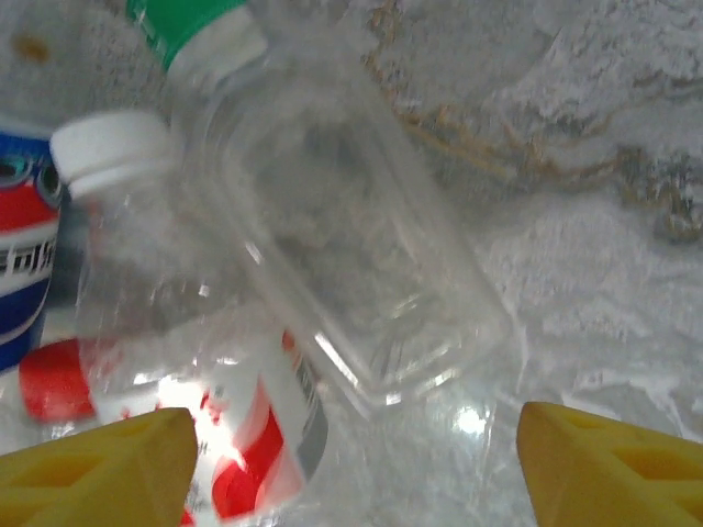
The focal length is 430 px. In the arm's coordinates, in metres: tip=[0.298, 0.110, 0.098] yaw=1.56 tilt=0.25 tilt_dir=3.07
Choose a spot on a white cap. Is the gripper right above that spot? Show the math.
White cap: at (101, 150)
Where the gripper would land: (352, 312)
Gap right in the picture ≈ -0.067 m
Gap up in the picture ≈ 0.062 m
Picture right, in the arm's axes = (cos(yaw), sin(yaw)) = (cos(1.56), sin(1.56)) = (0.011, 1.000)
Picture up, in the arm's axes = (-sin(yaw), cos(yaw)) = (-1.000, 0.011)
Move = gap right · picture right + gap up · picture up = -0.067 · (0.011, 1.000) + 0.062 · (-1.000, 0.011) = (-0.063, -0.066) m
Goal = tip + move = (0.298, 0.110) + (-0.063, -0.066) = (0.235, 0.044) m
Distance to move = √((-0.063)² + (-0.066)²) = 0.091 m
Lined up (within 0.02 m)? 0.091 ≥ 0.02, so no
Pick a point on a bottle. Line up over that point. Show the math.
Bottle: at (42, 92)
Where the gripper would land: (352, 312)
Gap right in the picture ≈ -0.110 m
Gap up in the picture ≈ 0.086 m
Picture right, in the arm's axes = (cos(yaw), sin(yaw)) = (cos(1.56), sin(1.56)) = (0.011, 1.000)
Picture up, in the arm's axes = (-sin(yaw), cos(yaw)) = (-1.000, 0.011)
Move = gap right · picture right + gap up · picture up = -0.110 · (0.011, 1.000) + 0.086 · (-1.000, 0.011) = (-0.087, -0.109) m
Goal = tip + move = (0.298, 0.110) + (-0.087, -0.109) = (0.211, 0.001) m
Distance to move = √((-0.087)² + (-0.109)²) = 0.139 m
Lined up before moving (within 0.02 m)? 0.139 ≥ 0.02, so no
